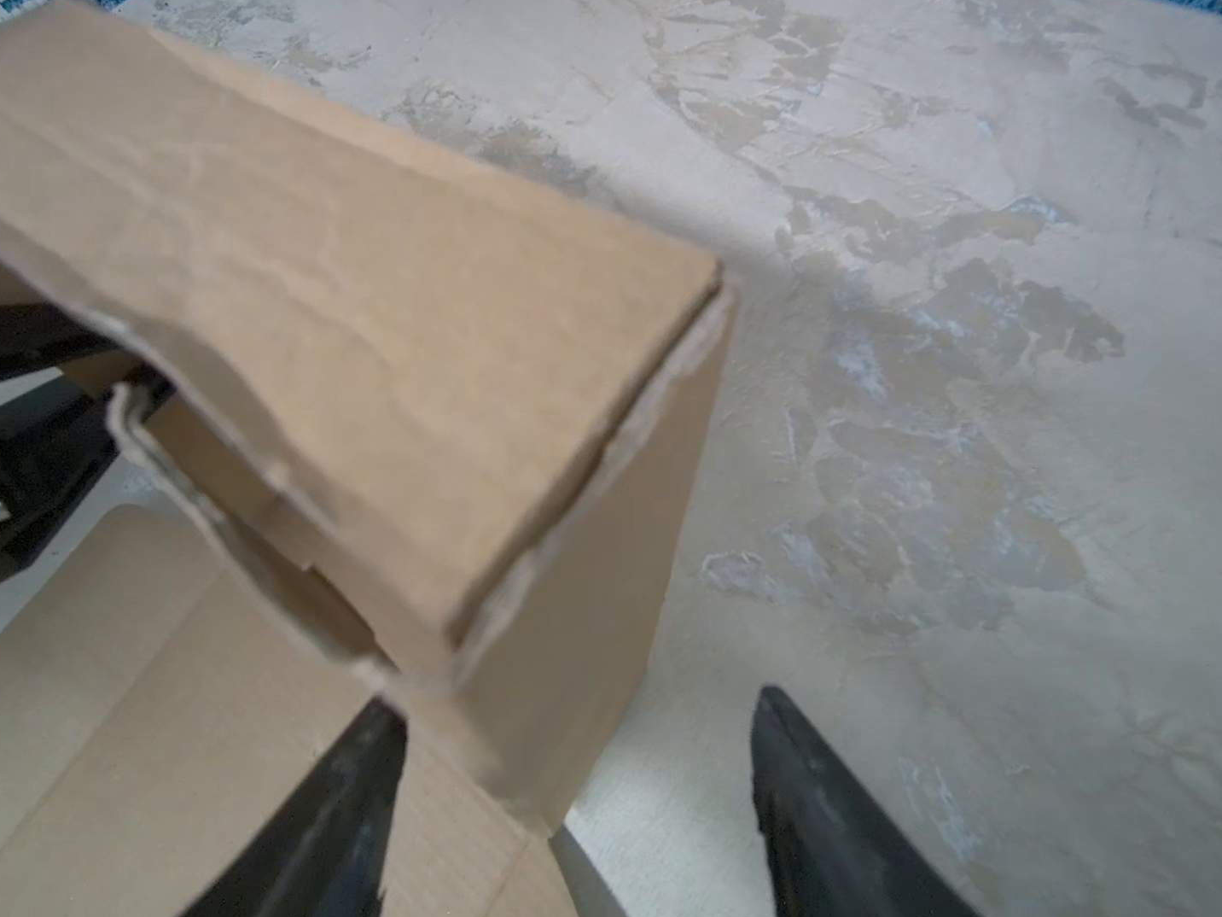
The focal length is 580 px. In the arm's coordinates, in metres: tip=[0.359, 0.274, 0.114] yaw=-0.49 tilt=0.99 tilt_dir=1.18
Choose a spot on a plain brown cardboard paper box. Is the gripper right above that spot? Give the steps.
Plain brown cardboard paper box: at (437, 349)
Where the gripper would land: (620, 738)
Error right in the image ≈ -0.006 m
Error up in the image ≈ 0.033 m
Image right, in the arm's axes = (cos(yaw), sin(yaw)) = (cos(-0.49), sin(-0.49)) = (0.882, -0.471)
Image up, in the arm's axes = (-sin(yaw), cos(yaw)) = (0.471, 0.882)
Move = error right × image right + error up × image up = -0.006 × (0.882, -0.471) + 0.033 × (0.471, 0.882) = (0.010, 0.032) m
Target = tip + move = (0.359, 0.274) + (0.010, 0.032) = (0.369, 0.306) m
Distance to move = √(0.010² + 0.032²) = 0.034 m
Lined up (within 0.02 m)? 0.034 ≥ 0.02, so no
